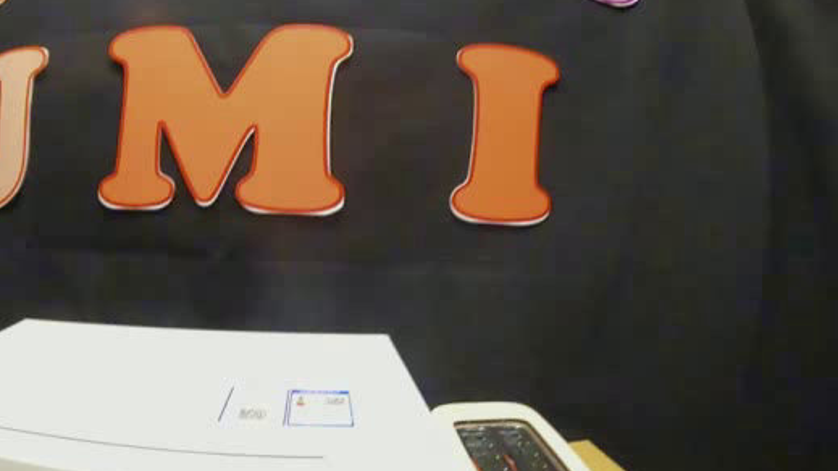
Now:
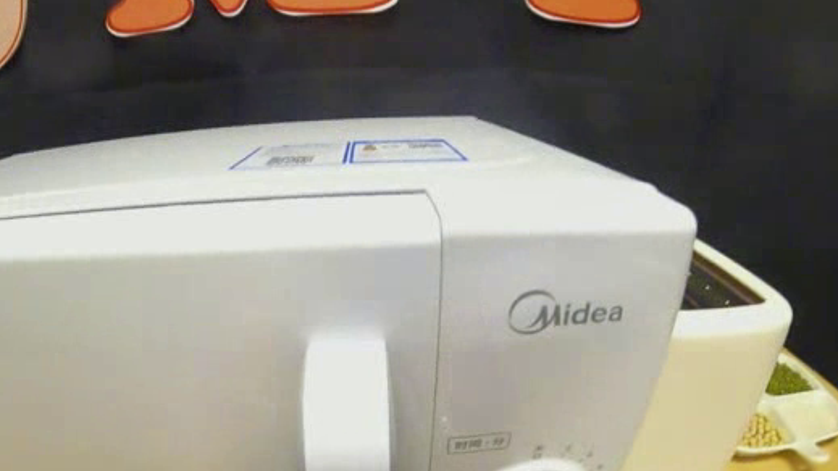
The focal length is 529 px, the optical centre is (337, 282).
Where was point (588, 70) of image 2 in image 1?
[497, 264]
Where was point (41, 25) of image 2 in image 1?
[39, 176]
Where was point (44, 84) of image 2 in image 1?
[36, 229]
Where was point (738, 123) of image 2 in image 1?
[632, 299]
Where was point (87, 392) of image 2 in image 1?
out of view
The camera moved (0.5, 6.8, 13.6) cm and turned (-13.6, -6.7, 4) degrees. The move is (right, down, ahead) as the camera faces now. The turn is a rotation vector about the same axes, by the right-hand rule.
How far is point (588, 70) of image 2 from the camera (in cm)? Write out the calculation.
In image 1: (497, 264)
Lens distortion: too large to triangulate
Estimated depth: about 50.2 cm
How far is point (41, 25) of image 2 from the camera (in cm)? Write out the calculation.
In image 1: (39, 176)
Lens distortion: too large to triangulate
Estimated depth: about 50.9 cm
